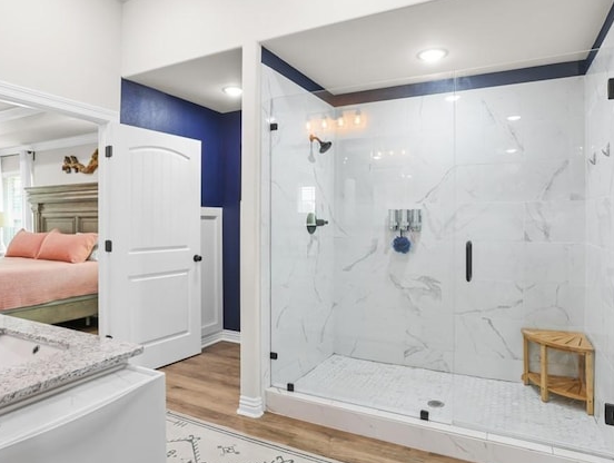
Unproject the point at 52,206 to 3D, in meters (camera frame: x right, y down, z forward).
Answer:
(-3.49, -0.34, 6.14)

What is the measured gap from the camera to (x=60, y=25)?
300cm

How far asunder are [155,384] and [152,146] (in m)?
2.64

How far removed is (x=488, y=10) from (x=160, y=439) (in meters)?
2.56

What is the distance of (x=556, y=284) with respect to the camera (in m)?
3.02

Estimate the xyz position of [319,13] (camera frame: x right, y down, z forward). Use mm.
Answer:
(74, -1268, 2600)

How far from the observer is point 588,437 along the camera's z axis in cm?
228

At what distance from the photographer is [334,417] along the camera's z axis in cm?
262

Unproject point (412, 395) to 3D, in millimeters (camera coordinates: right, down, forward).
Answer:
(674, 1052, 2879)

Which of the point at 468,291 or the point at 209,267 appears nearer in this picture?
the point at 468,291

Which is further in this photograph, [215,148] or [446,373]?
[215,148]

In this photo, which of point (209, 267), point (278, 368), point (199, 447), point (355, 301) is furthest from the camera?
point (209, 267)

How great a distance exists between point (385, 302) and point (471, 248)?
779 mm

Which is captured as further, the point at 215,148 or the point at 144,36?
the point at 215,148

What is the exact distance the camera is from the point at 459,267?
3293 millimetres

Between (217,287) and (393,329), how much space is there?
1833 millimetres

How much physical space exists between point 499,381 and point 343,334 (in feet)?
3.91

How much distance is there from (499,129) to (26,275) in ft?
13.9

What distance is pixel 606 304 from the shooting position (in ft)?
7.96

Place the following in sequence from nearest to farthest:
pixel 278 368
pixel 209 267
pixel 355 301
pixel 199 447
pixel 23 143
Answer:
pixel 199 447 < pixel 278 368 < pixel 355 301 < pixel 209 267 < pixel 23 143

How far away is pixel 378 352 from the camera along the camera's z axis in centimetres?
355

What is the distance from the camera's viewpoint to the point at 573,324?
2.94 m

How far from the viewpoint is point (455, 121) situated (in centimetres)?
321
